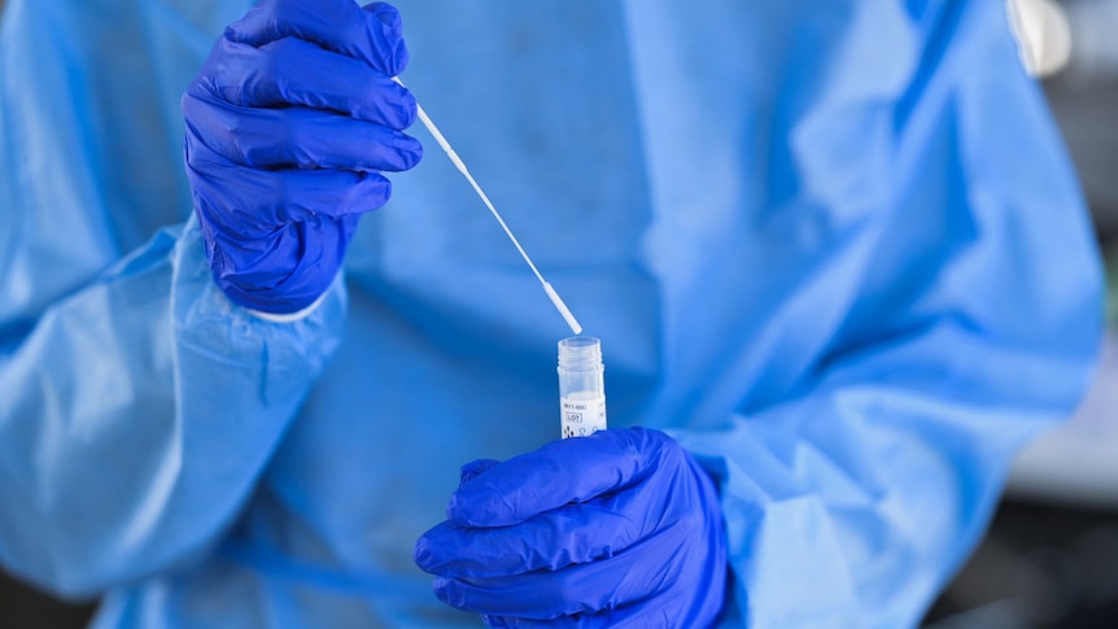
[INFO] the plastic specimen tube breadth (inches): 0.6
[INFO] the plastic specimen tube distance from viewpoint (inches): 21.8
